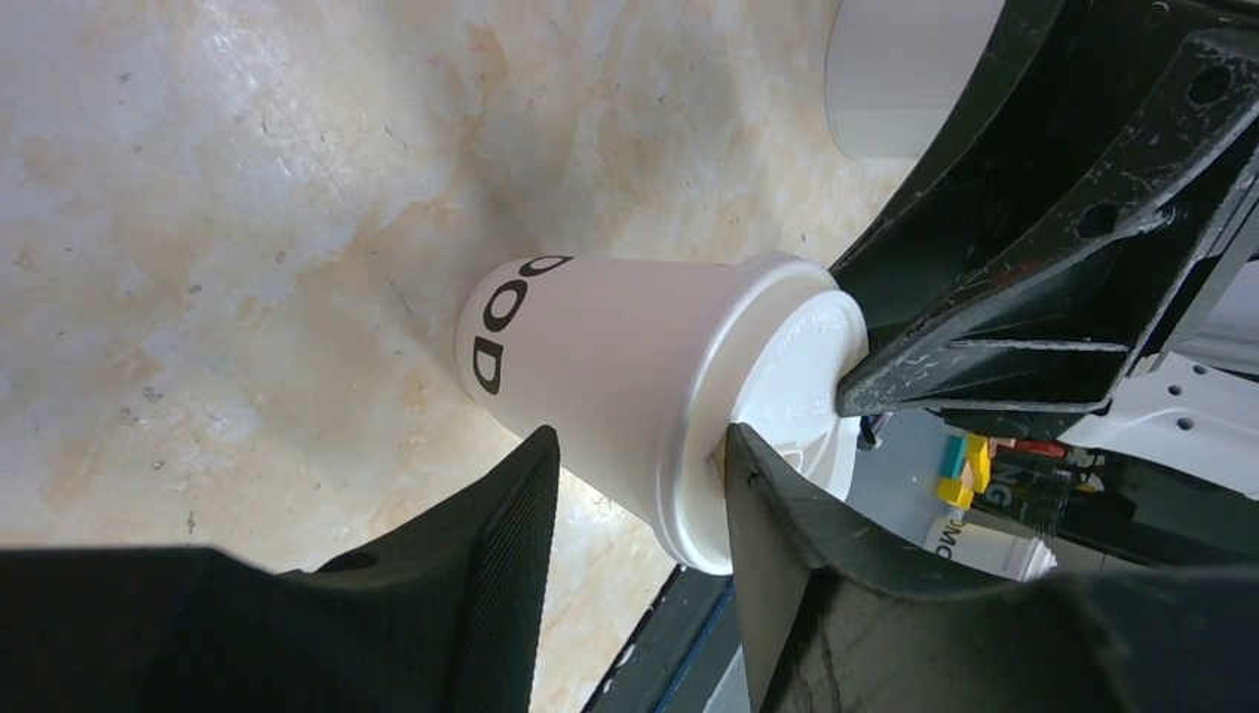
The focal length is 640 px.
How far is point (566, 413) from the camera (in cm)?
17.3
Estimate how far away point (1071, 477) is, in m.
0.875
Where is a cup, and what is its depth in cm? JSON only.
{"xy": [636, 352], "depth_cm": 15.6}
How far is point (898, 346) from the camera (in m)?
0.176
